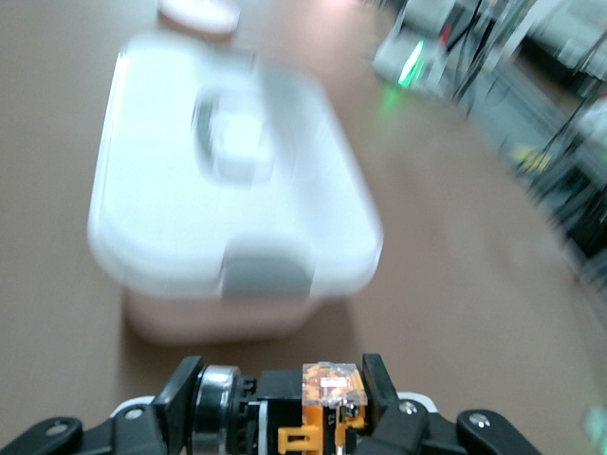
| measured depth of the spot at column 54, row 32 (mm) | 635 |
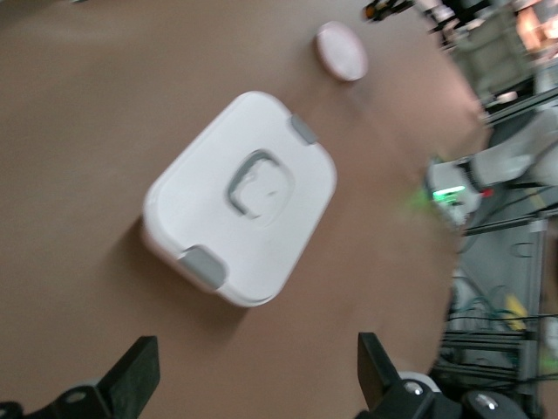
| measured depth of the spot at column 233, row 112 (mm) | 555 |
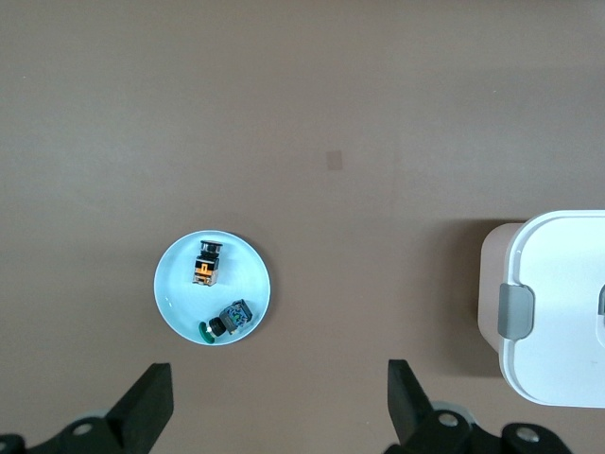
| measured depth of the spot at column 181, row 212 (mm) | 586 |
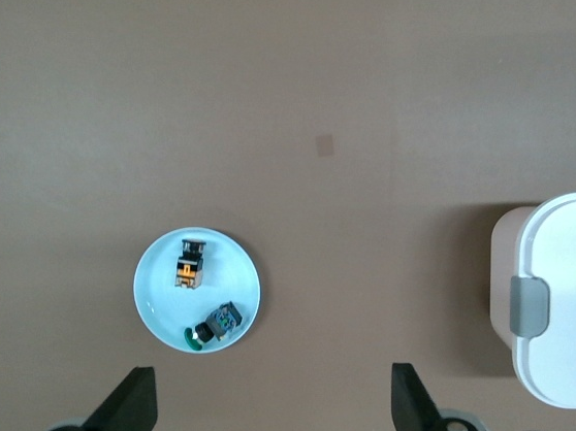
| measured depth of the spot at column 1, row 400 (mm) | 637 |
